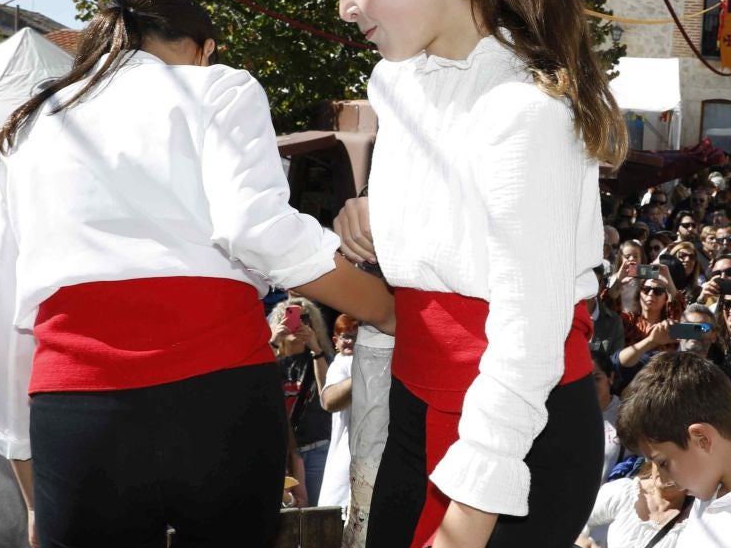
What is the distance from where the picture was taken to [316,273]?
197 cm

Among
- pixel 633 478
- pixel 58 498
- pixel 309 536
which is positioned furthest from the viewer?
pixel 633 478

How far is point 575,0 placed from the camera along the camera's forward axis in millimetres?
1986

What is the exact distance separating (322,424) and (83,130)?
13.9 ft

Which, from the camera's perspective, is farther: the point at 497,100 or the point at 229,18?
the point at 229,18

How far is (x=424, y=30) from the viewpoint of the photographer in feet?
6.25

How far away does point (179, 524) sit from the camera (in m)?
2.13

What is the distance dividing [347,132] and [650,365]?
1.31 m

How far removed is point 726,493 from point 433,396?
1440mm

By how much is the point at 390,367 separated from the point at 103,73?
679 millimetres

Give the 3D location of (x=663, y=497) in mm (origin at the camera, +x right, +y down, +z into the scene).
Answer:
(983, 742, 4170)

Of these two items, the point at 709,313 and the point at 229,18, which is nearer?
the point at 709,313

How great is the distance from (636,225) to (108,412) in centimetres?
1217

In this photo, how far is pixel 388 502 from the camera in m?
2.04

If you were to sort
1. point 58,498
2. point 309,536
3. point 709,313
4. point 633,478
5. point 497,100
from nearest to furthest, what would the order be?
1. point 497,100
2. point 58,498
3. point 309,536
4. point 633,478
5. point 709,313

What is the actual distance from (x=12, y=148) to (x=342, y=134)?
2.47 ft

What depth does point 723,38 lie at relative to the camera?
27737 millimetres

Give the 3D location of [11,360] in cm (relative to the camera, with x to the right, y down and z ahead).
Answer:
(-59, 14, 231)

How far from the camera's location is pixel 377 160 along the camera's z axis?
2.02m

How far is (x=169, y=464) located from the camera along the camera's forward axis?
80.7 inches

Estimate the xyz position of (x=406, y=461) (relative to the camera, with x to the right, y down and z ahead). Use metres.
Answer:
(0.07, 0.29, 2.01)

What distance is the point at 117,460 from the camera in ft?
6.69

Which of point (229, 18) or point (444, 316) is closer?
point (444, 316)
